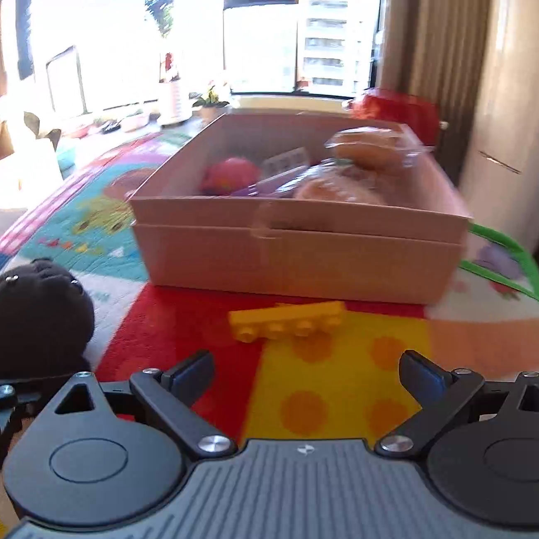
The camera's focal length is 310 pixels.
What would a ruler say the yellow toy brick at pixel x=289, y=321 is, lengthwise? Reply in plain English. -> Maybe 6.3 centimetres.
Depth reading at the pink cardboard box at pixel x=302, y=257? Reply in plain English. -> About 16.7 centimetres from the camera.
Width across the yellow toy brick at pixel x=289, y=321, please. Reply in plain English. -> Around 1.9 centimetres, I'd say.
